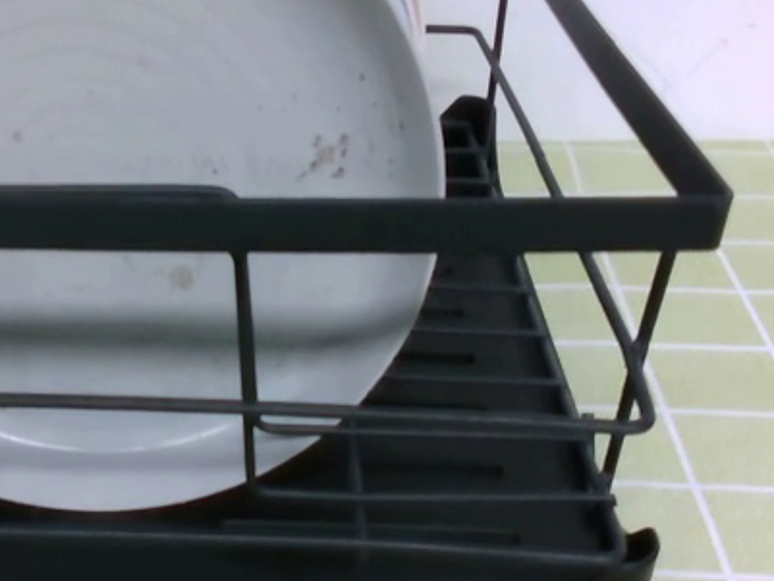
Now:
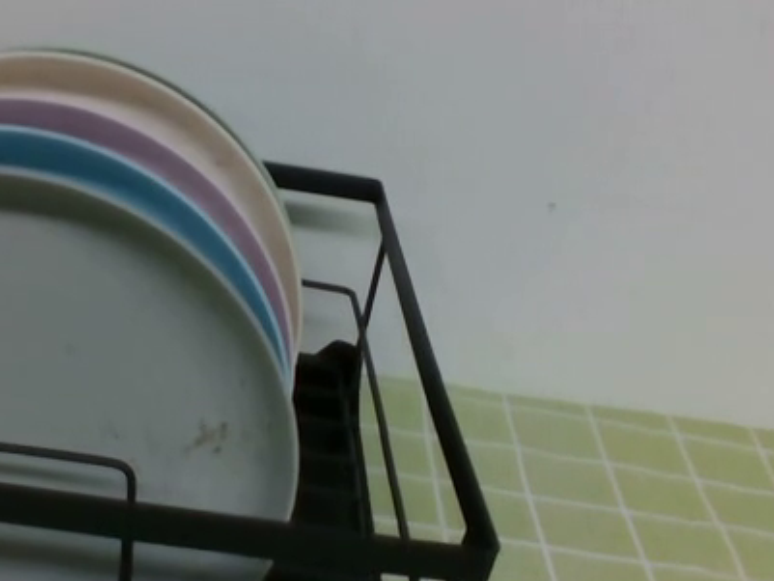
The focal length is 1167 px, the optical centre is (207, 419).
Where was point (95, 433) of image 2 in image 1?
[188, 170]
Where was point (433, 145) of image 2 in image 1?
out of view
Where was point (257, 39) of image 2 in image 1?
out of view
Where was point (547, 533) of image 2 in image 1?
[742, 276]
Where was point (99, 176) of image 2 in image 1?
out of view
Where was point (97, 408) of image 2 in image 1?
[185, 135]
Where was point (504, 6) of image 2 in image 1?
out of view
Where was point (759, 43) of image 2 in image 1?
out of view
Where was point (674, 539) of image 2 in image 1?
out of view
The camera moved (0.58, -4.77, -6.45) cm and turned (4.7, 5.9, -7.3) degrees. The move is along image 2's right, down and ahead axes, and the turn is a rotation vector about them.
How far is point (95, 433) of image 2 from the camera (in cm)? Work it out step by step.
Match in image 1: (188, 170)
Lens distortion: small
With the camera's turn undone = (188, 170) rotated by (-4.7, -5.9, 7.3) degrees = (94, 259)
Disparity in y = 259 − 433 = -174 px
Pixels from centre = 259 − 419 = -160 px
Depth = (focal length × move down − pixels from centre × move ahead) ÷ disparity = (1167 × (-4.77) − (-160) × (-6.45)) ÷ (-174) = (-5566.59 − 1032) ÷ (-174) = -6598.59 ÷ (-174) = 37.9 cm
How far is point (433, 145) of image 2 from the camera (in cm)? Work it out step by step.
Match in image 1: out of view, so can't triangulate
Depth by eye ≈ 57.8 cm
